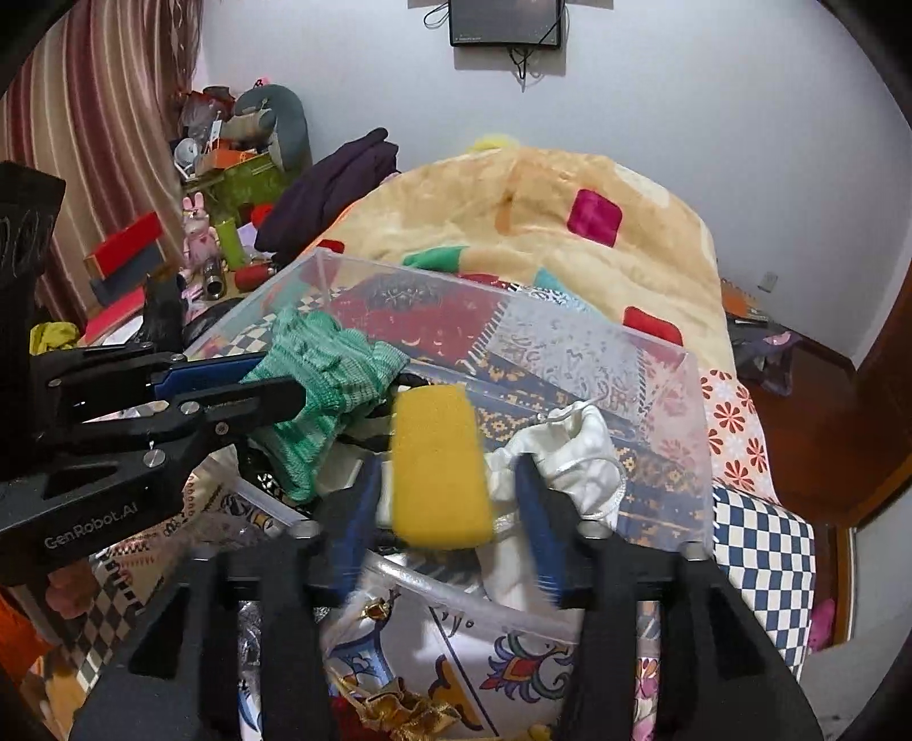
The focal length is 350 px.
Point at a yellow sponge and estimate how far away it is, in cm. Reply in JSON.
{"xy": [442, 505], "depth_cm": 11.5}
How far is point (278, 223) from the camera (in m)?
0.677
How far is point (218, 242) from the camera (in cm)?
86.1
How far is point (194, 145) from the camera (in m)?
1.169
